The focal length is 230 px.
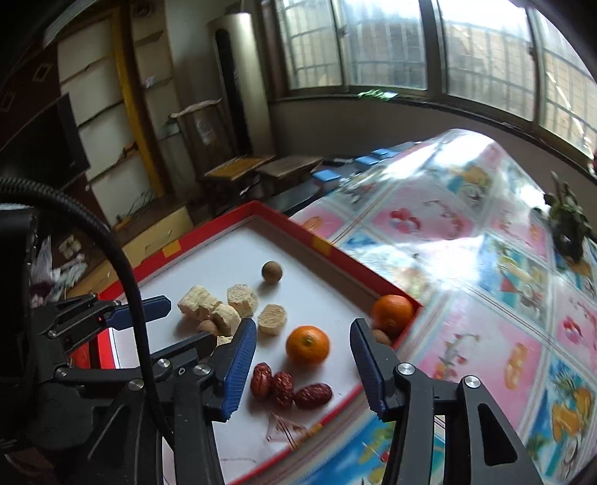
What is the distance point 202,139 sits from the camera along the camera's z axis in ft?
4.702

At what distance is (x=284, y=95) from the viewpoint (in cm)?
175.0

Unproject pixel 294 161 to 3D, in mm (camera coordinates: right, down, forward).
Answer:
(-28, -514, 1416)

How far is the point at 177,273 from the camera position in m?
0.260

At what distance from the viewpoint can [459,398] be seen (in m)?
0.055

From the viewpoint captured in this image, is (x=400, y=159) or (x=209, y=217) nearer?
(x=400, y=159)

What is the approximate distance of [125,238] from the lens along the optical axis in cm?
135.3

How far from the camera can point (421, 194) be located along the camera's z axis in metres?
0.311

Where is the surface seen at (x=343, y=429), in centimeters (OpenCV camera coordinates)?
(3.3, 13.3, 12.5)

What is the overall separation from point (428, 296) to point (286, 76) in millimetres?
2133

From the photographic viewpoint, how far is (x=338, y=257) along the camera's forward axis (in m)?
0.235

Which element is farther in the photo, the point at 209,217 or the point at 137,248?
the point at 209,217

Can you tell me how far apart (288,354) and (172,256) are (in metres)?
0.204

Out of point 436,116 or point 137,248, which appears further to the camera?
point 137,248

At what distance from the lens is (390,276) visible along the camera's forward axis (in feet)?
0.775

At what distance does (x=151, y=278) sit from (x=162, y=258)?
3.2 centimetres

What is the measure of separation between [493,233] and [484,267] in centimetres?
9.2
